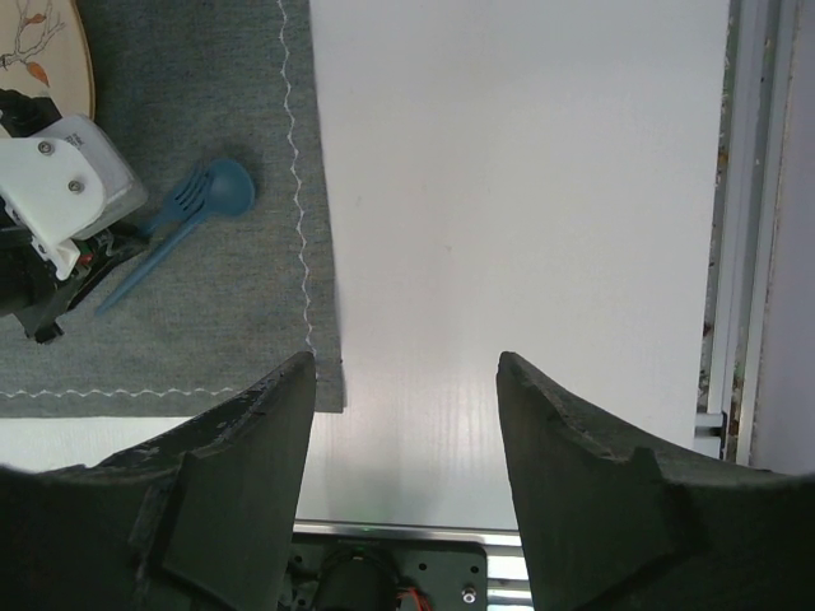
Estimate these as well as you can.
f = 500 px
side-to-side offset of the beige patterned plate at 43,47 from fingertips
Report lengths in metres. 0.256 m left
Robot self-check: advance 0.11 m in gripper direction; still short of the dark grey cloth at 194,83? yes
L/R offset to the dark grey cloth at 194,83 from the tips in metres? 0.152 m left
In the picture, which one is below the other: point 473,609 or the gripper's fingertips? point 473,609
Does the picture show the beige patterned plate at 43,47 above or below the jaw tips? above
